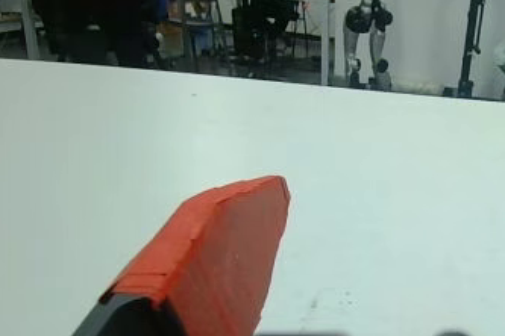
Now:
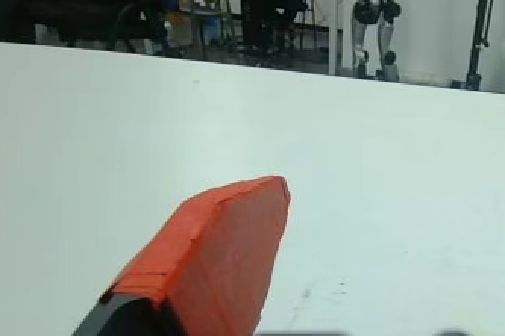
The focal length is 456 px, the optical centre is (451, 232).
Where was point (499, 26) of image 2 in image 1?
[490, 33]
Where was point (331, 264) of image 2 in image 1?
[331, 273]
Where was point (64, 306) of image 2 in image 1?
[66, 321]
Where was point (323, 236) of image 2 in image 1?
[323, 246]
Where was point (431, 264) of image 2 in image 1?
[431, 271]
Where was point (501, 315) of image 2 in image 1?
[501, 321]
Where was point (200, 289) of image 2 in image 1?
on the gripper
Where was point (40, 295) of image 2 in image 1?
[41, 311]
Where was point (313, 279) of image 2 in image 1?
[314, 289]
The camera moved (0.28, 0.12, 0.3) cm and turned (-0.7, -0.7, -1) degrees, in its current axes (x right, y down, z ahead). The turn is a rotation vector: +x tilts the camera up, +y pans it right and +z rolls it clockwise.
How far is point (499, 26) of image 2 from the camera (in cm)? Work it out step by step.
In image 1: (490, 33)
Lens distortion: small
Corrected for the turn = (490, 33) rotated by (0.7, 0.7, 1) degrees = (499, 27)
Parallax in y = 27 - 26 = 1 px, too small to triangulate
Estimated depth: about 297.4 cm
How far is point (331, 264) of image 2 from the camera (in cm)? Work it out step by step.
In image 1: (331, 273)
Lens distortion: small
Corrected for the turn = (331, 273) rotated by (0.7, 0.7, 1) degrees = (336, 265)
Parallax in x = 336 - 331 = 5 px, too small to triangulate
Estimated depth: about 28.5 cm
